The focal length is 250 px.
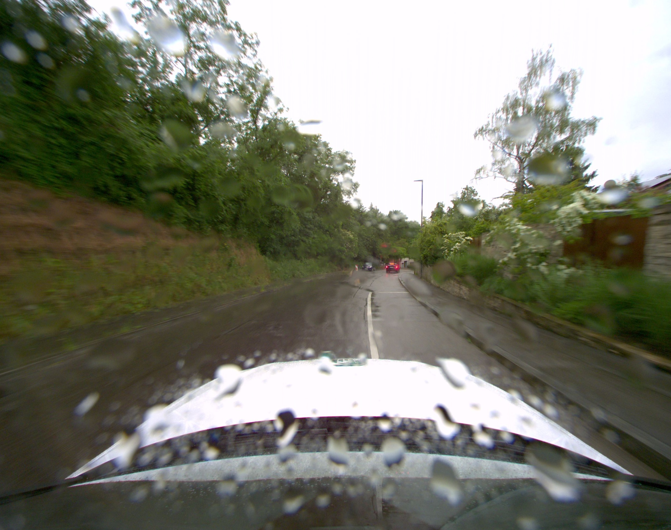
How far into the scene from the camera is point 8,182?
5.75 meters

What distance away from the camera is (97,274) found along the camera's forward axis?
6.48m

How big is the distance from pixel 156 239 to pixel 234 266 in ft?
15.4

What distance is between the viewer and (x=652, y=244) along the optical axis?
4.57 m

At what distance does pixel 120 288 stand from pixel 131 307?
61 cm

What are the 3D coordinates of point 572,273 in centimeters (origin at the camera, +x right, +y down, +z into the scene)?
(585, 25, 633)

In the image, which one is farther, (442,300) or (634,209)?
(442,300)

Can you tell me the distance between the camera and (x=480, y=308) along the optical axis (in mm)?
7788

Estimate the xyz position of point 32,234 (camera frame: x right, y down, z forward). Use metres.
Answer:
(-6.95, -0.65, 5.68)

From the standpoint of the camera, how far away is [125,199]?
26.7ft

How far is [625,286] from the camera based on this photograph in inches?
163

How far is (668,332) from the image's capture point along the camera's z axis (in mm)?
3435

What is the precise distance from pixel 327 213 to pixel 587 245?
30730 mm

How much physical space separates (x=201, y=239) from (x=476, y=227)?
564 inches

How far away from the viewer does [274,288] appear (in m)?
13.7

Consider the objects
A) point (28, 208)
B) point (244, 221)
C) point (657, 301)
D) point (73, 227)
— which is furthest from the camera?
point (244, 221)

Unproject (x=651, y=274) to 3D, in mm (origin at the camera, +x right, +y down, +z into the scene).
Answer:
(5540, 201, 4464)

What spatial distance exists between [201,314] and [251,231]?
10115 millimetres

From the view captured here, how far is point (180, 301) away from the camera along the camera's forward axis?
28.9ft

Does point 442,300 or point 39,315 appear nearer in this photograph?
point 39,315

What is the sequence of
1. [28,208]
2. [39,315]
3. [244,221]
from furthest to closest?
[244,221] > [28,208] > [39,315]

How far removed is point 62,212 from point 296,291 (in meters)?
15.0

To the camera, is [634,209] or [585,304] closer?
[585,304]
